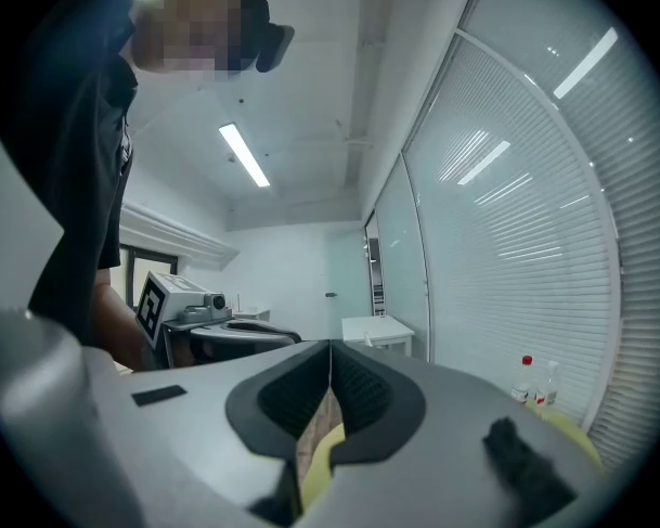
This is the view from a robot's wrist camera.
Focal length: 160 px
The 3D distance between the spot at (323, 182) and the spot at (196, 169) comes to 2.62 metres.
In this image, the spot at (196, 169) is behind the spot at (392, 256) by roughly 0.38 metres.
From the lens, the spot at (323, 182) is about 3.44 metres away.
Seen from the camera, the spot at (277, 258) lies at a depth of 3.34 metres.
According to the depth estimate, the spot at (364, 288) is 3.27 metres from the camera.
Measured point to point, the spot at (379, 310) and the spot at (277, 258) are 2.37 metres apart.
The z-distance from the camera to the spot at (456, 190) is 0.77 metres.
